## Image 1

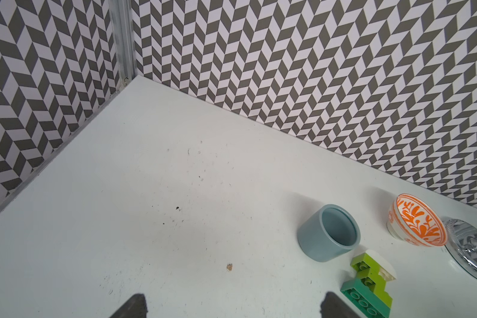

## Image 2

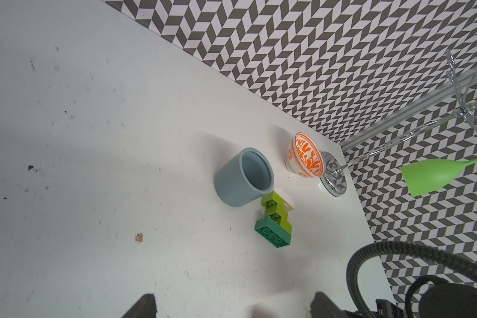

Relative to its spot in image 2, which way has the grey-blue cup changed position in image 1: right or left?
right
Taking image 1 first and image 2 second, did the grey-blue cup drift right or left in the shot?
left
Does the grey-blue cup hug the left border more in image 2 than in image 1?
yes
